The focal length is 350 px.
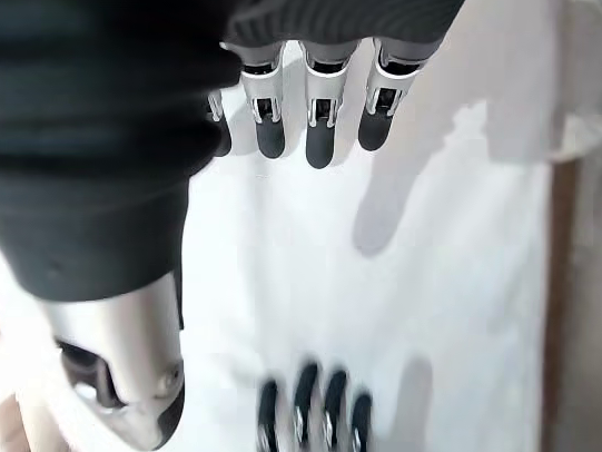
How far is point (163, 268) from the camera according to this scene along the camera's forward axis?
0.220ft

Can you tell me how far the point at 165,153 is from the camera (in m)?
0.054

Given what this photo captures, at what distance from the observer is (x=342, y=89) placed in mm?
156

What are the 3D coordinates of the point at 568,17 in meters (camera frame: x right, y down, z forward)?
(0.138, -0.108, 0.199)

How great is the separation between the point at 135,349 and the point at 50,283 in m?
0.021

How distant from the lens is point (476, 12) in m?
0.194

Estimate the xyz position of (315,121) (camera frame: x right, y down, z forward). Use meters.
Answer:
(0.006, -0.048, 0.168)

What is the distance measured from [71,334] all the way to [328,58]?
120 millimetres

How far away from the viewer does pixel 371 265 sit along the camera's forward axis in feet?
0.772

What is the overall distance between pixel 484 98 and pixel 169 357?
212 millimetres

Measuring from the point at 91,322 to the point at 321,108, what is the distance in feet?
0.428

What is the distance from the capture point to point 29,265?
0.056m

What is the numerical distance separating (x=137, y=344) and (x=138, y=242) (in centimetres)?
2.4

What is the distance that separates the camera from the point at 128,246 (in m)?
0.059

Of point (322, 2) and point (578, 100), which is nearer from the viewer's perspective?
point (322, 2)

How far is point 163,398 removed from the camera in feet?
0.255

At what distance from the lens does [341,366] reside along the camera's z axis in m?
0.252

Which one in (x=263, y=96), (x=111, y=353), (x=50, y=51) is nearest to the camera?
(x=50, y=51)

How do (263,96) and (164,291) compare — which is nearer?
(164,291)

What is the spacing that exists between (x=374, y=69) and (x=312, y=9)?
0.073 metres

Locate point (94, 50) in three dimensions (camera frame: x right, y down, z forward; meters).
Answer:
(-0.025, -0.021, 0.042)

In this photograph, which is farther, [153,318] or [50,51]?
[153,318]

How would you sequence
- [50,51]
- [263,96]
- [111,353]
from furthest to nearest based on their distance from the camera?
1. [263,96]
2. [111,353]
3. [50,51]
